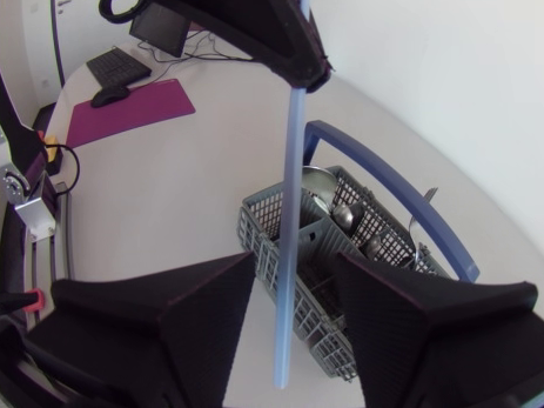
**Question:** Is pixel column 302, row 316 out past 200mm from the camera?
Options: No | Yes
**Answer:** Yes

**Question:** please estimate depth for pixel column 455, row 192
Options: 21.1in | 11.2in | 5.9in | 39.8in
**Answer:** 21.1in

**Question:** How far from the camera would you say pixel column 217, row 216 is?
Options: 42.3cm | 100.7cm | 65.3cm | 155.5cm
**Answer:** 42.3cm

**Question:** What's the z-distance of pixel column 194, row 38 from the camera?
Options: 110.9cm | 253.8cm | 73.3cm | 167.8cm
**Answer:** 110.9cm

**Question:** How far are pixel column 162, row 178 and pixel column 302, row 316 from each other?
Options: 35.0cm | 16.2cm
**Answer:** 35.0cm

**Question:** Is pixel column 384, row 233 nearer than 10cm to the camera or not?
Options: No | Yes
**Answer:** No

